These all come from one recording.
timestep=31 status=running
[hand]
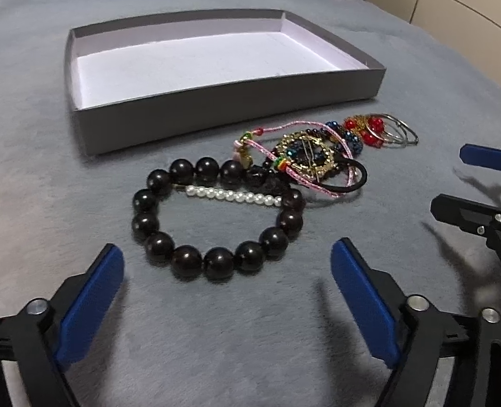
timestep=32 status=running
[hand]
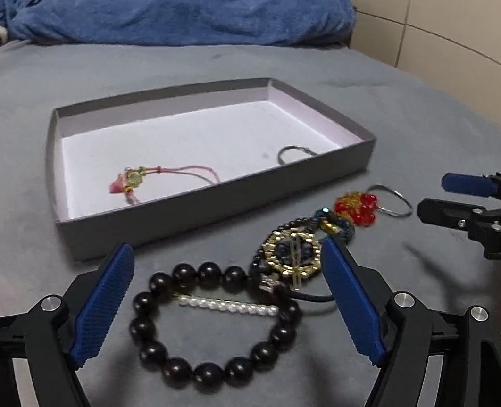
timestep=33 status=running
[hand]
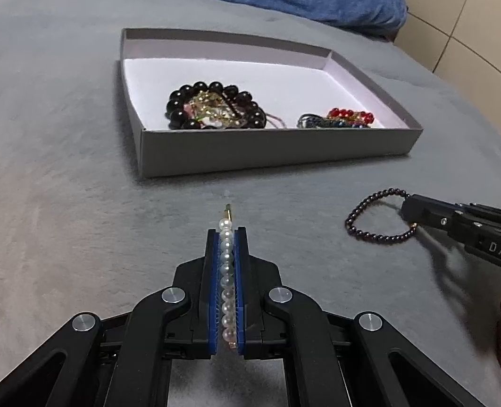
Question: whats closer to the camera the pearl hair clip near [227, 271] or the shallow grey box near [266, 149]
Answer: the pearl hair clip

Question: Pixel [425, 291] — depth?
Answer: approx. 17.0 cm

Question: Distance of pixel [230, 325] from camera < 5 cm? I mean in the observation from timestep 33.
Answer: no

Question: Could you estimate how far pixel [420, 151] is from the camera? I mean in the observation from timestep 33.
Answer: approx. 32.2 cm

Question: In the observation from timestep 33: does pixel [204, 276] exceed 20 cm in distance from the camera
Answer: no

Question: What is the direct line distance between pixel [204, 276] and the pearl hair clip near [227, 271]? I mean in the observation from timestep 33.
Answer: approx. 1.3 cm

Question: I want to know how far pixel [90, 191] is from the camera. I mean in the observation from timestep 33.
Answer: approx. 15.0 cm

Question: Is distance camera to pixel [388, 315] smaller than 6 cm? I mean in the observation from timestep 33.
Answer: no

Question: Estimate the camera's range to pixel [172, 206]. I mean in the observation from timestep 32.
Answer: approx. 17.1 cm

